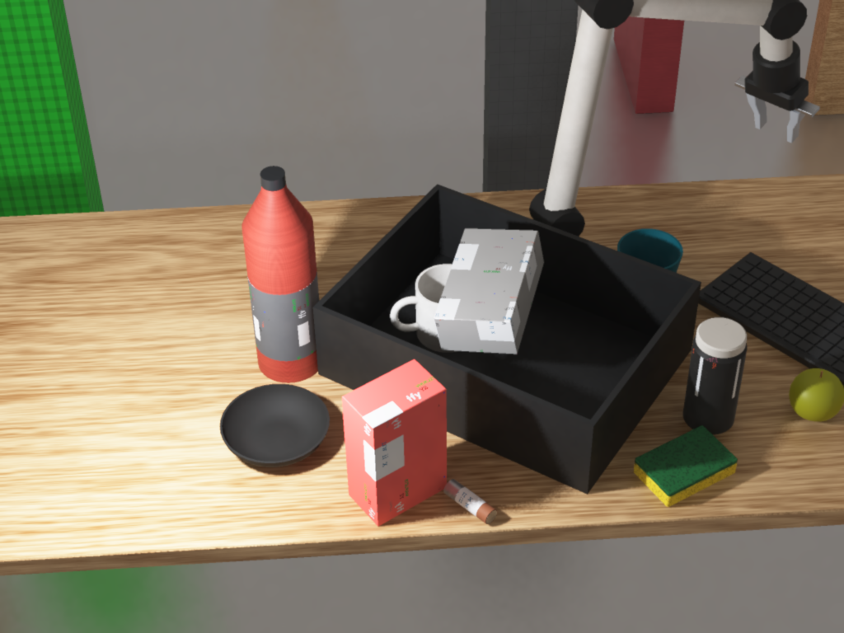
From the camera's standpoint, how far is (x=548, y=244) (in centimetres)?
207.9

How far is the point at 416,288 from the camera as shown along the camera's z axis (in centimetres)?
202.9

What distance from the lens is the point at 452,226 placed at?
2161 millimetres

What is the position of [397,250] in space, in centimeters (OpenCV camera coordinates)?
(-3.3, -9.0, 208.9)

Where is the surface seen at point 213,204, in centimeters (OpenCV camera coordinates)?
(-51.8, -27.8, 382.6)

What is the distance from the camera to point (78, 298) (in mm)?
2153

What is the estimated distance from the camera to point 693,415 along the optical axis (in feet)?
6.329

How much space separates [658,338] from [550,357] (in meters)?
0.192

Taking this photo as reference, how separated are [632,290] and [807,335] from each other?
0.243m

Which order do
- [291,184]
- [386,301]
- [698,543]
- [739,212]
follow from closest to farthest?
[386,301] < [739,212] < [698,543] < [291,184]

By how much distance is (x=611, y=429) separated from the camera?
1.861 meters

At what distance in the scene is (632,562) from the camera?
298.0 centimetres

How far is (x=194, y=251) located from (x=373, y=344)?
1.378ft

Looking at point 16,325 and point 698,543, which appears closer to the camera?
point 16,325

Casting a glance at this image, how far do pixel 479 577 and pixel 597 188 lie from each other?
954 millimetres

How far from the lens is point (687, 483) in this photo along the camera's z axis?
1852mm

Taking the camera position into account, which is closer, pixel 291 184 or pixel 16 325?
pixel 16 325
